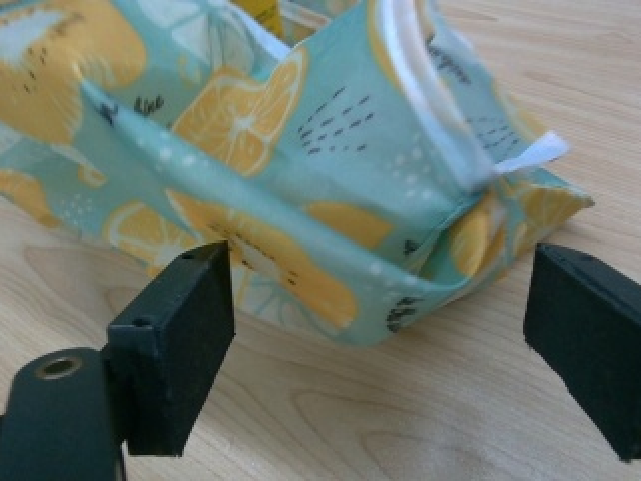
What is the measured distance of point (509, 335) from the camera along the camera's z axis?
161mm

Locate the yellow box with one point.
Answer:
(263,17)

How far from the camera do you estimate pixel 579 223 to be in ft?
0.611

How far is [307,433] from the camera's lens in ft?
0.494

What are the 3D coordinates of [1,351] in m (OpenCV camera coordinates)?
(-0.132, 0.046, 0.185)

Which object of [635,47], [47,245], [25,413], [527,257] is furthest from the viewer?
[635,47]

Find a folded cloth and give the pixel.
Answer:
(249, 159)

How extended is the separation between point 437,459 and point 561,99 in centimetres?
20.3

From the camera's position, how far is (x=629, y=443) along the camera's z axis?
0.224 feet

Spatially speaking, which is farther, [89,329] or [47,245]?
[47,245]

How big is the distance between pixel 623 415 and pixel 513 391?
0.279 feet

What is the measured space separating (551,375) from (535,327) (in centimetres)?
7.2

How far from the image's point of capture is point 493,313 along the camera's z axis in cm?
16.7

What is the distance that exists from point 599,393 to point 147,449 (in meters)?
0.079

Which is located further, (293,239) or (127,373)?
(293,239)

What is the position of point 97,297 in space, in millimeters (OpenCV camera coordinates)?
(-98, 25, 195)

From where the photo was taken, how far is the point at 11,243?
0.221 m

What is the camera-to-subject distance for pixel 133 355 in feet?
0.221

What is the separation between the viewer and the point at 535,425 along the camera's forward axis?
5.59 inches
